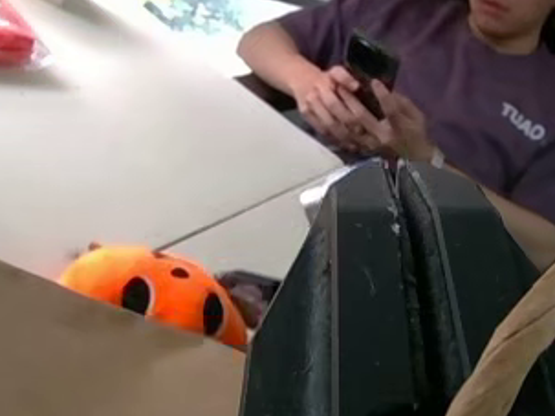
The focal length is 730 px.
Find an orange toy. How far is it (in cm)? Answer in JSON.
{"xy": [163, 286], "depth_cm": 32.4}
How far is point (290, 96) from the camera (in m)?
1.111
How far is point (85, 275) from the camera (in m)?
0.315
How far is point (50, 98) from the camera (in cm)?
50.3
